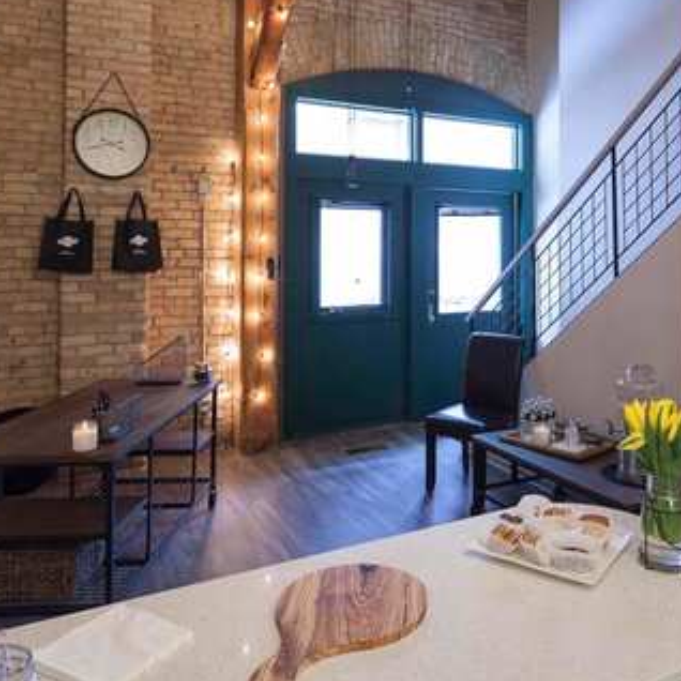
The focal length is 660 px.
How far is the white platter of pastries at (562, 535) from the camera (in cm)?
142.8
